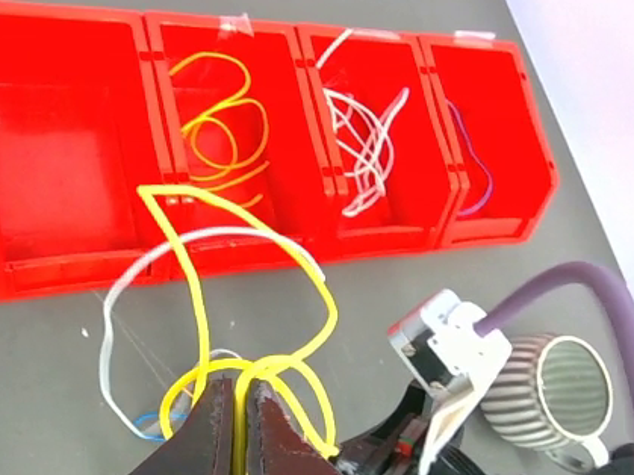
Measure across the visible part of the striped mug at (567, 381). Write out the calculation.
Actual span ≈ 10.2 cm
Edge pixels: (536, 449), (586, 343)
Span in the image = √((586 − 536)² + (449 − 343)²) = 117 px
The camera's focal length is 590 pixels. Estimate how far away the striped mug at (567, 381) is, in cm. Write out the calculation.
Distance = focal length × actual span / span in the image = 590 × 10.2 / 117 = 51.4 cm
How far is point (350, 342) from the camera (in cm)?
50.5
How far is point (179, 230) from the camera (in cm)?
40.5
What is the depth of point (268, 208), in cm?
49.5
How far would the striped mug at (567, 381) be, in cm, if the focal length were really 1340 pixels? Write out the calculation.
Distance = focal length × actual span / span in the image = 1340 × 10.2 / 117 = 116.8 cm
